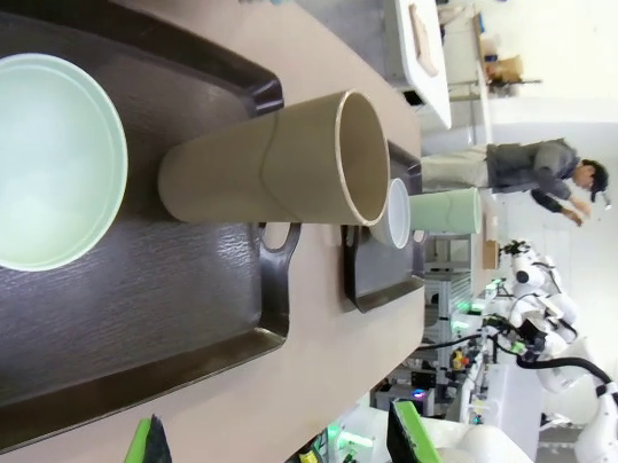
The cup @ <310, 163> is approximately 7.4 centimeters in width.
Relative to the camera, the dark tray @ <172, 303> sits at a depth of 32.7 centimeters.
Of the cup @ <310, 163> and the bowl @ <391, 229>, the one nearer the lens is the cup.
